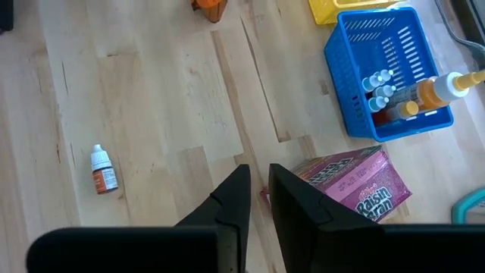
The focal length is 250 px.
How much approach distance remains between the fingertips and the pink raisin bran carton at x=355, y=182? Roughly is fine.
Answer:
2 inches
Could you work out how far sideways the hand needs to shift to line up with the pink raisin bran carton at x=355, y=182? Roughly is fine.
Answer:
right: 3 inches
